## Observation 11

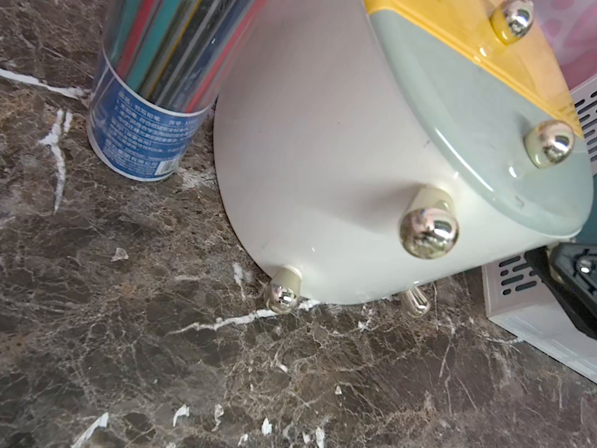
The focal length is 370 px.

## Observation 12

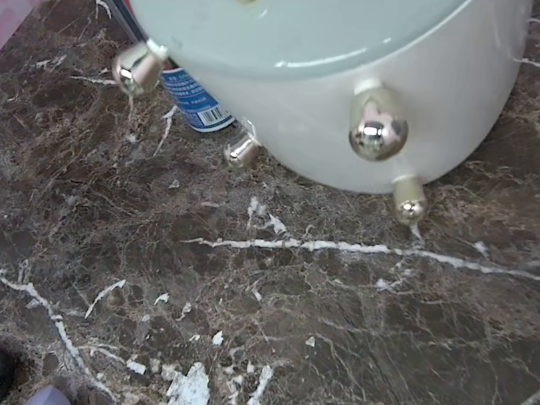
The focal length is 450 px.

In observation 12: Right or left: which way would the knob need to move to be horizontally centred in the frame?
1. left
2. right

1. left

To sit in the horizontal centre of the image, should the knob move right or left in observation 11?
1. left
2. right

1. left

